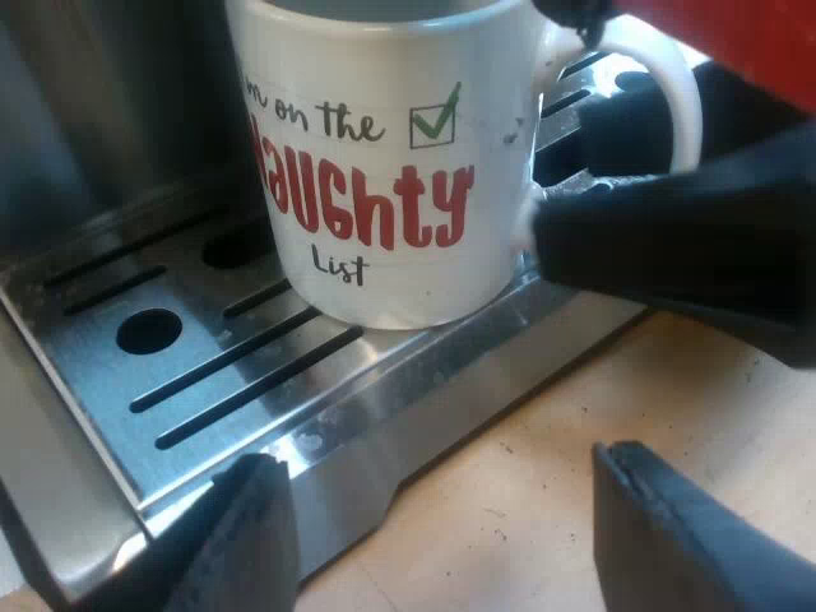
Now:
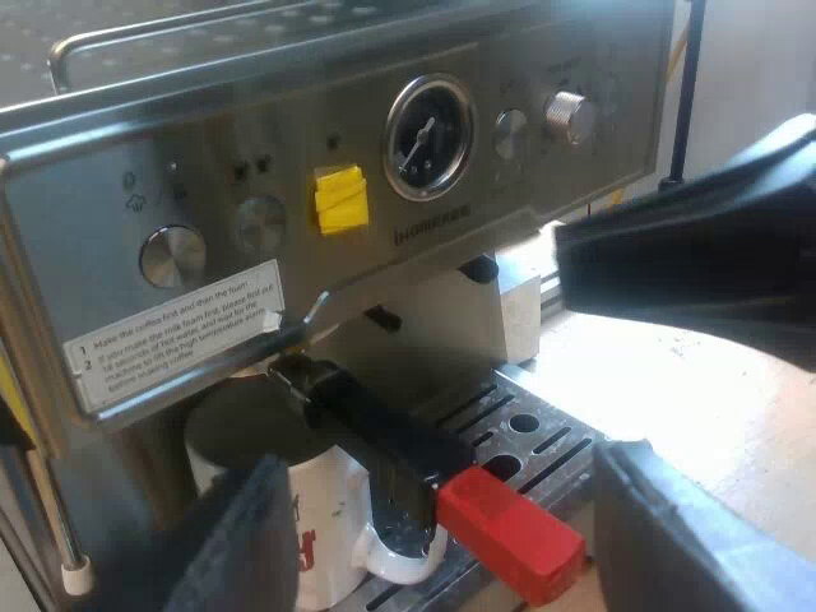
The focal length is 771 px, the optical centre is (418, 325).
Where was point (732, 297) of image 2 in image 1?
out of view
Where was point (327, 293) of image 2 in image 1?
out of view
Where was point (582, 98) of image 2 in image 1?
out of view
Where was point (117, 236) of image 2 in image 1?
out of view
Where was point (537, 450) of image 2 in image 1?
hidden
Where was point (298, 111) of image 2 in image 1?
out of view
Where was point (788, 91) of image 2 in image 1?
out of view
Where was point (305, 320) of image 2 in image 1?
out of view
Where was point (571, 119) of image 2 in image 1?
out of view
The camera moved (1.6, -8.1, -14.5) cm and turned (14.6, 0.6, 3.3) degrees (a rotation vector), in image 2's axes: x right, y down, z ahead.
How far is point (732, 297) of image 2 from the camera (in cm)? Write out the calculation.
Match in image 1: out of view, so can't triangulate
Depth ≈ 20.2 cm
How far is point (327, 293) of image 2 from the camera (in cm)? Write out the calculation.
Match in image 1: out of view, so can't triangulate
Depth ≈ 27.6 cm
